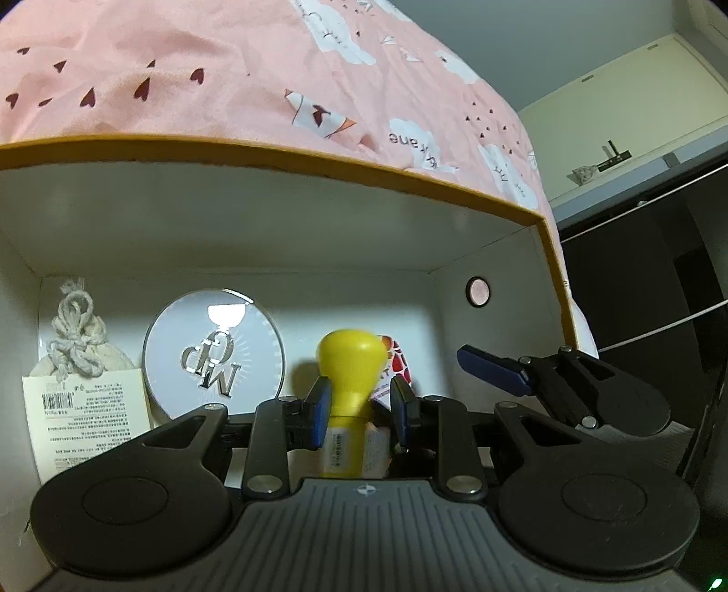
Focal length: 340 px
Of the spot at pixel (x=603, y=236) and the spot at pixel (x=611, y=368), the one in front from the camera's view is the spot at pixel (x=611, y=368).
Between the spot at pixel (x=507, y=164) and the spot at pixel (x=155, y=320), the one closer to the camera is the spot at pixel (x=155, y=320).
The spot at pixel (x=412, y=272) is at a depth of 26.6 cm.
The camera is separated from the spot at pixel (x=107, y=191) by 8.8 cm.
